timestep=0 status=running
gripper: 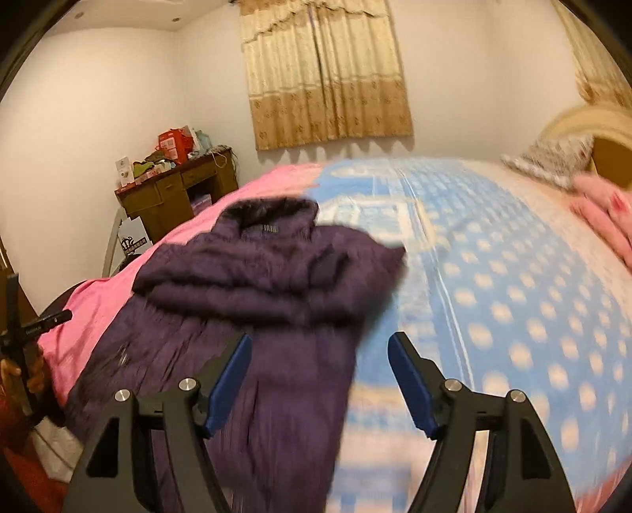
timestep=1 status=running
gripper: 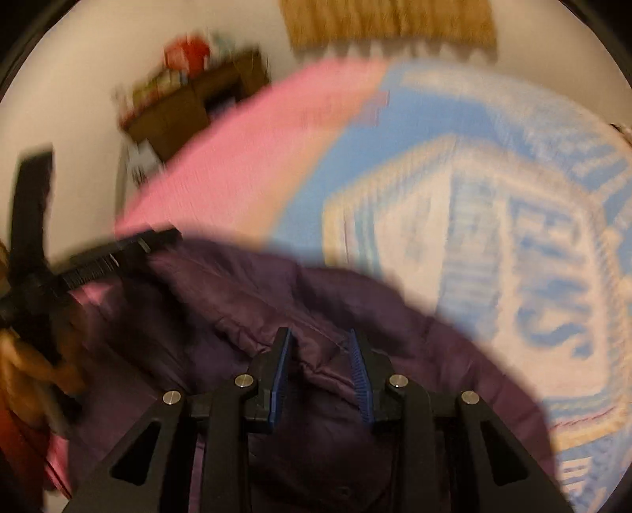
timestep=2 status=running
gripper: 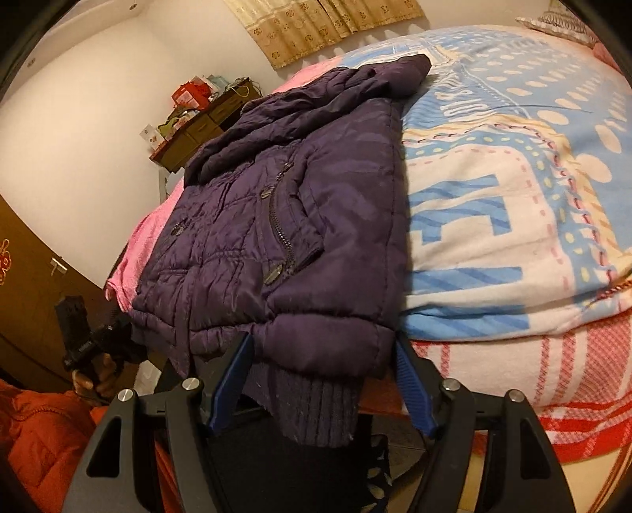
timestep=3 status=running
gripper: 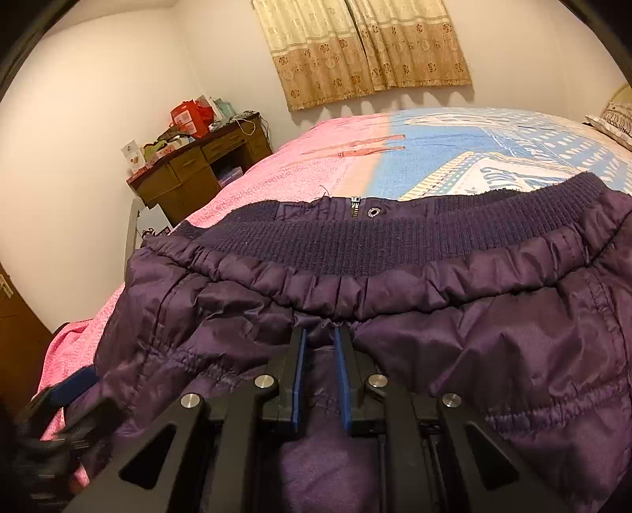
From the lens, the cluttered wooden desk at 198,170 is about 133.0cm away.
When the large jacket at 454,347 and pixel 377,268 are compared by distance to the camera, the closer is the large jacket at 454,347.
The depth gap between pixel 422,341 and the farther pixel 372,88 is 128.8cm.
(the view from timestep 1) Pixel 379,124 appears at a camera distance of 30.9cm.
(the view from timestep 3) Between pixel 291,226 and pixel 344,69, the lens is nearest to pixel 291,226.
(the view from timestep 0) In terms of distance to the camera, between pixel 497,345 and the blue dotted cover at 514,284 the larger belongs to the blue dotted cover at 514,284.
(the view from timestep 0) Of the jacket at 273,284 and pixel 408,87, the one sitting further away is pixel 408,87.
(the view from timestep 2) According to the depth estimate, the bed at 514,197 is 9.8cm from the camera.
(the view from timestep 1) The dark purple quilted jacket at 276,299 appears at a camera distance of 15.6cm.
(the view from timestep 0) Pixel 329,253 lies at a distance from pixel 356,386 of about 19.6cm.
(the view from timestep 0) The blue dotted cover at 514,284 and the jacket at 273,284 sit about 36.1cm from each other.
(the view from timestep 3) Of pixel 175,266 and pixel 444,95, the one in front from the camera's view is pixel 175,266.
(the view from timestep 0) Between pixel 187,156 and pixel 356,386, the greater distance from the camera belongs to pixel 187,156.
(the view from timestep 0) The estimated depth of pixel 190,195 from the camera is 191.0cm.
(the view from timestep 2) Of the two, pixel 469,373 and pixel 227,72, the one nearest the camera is pixel 469,373.
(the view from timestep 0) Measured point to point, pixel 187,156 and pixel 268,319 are 241.2cm apart.
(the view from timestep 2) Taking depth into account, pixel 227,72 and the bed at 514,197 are 287.2cm apart.
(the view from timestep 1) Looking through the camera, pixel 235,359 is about 14.7cm away.
